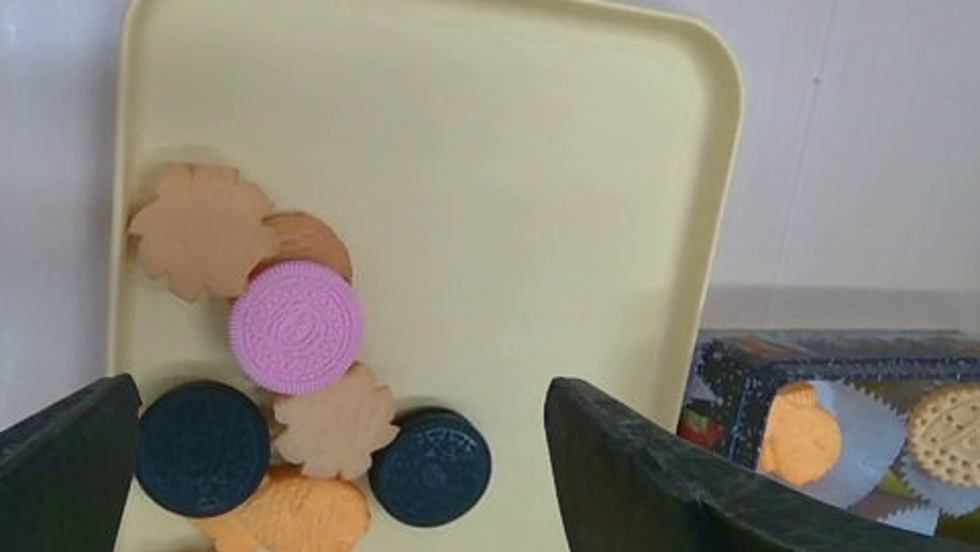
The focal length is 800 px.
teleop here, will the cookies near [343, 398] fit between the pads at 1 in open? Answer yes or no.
no
